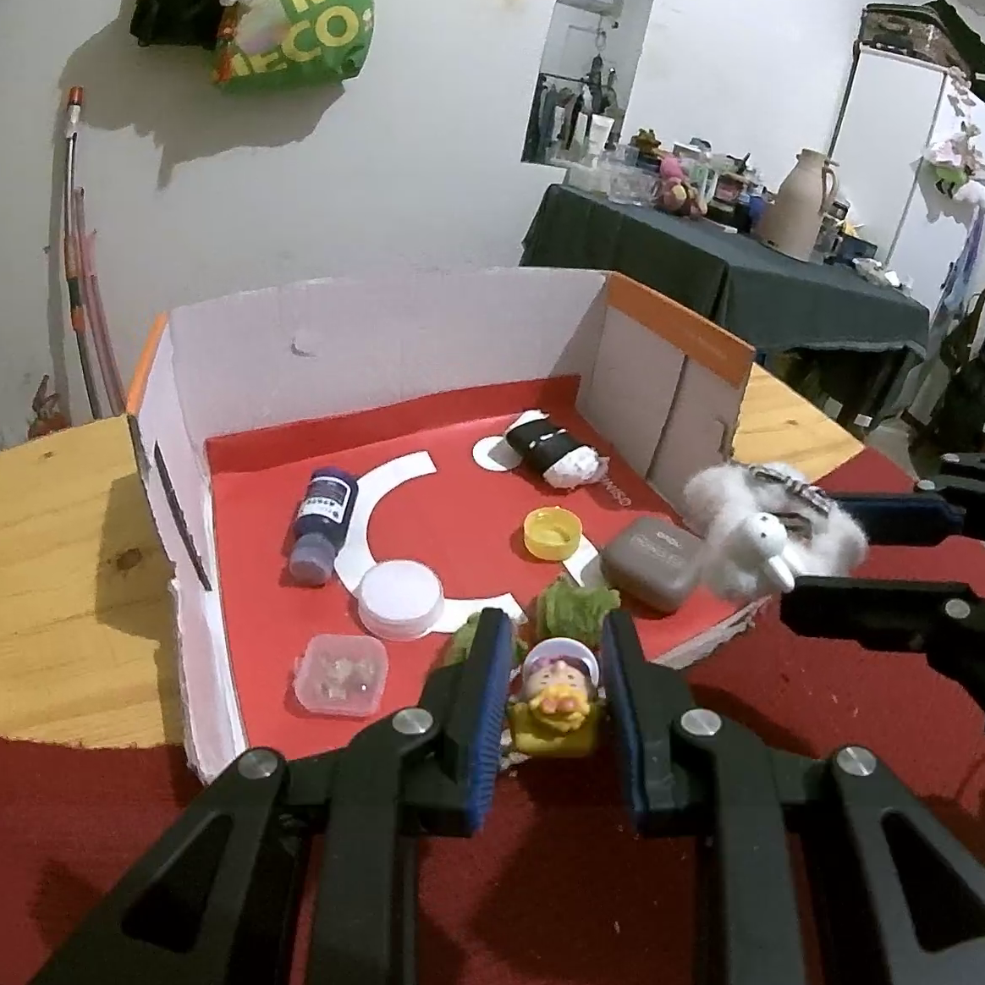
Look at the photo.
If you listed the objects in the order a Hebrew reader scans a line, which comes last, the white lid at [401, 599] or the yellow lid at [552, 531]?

the white lid

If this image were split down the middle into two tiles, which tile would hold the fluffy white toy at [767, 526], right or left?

right

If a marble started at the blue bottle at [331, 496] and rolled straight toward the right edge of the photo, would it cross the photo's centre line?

yes

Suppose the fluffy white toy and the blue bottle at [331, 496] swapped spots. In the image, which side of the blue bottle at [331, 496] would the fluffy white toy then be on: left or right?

left

